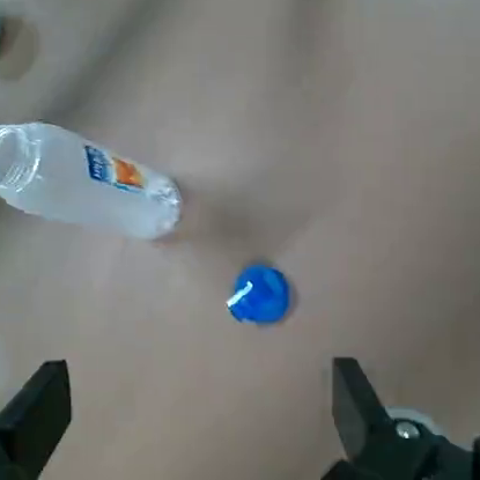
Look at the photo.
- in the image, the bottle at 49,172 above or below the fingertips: above
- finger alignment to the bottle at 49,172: left 15.3 centimetres and up 5.4 centimetres
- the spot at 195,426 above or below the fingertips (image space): below
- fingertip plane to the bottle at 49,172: 25.1 centimetres
